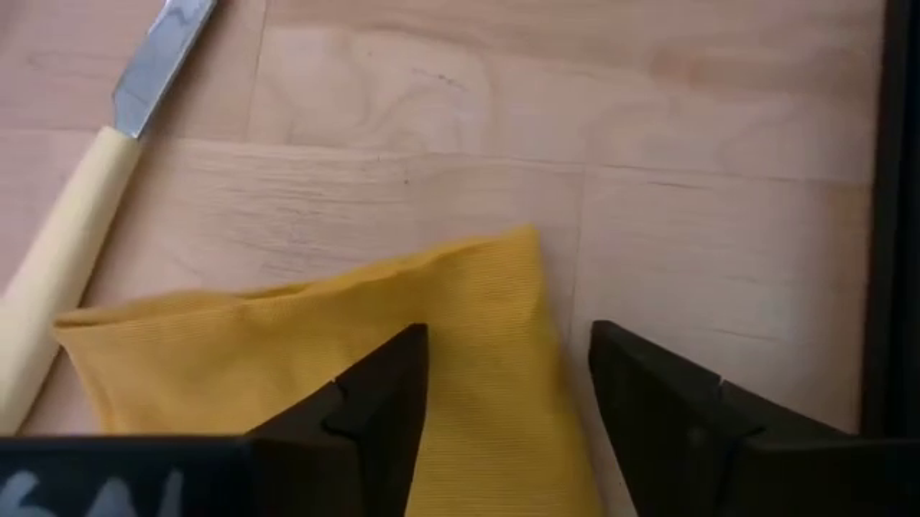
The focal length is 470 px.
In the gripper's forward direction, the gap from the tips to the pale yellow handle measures 6 mm.
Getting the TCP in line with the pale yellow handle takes 108 mm to the left and 15 mm up.
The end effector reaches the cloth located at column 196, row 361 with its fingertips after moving 72 mm to the left, 3 mm down and 5 mm back.
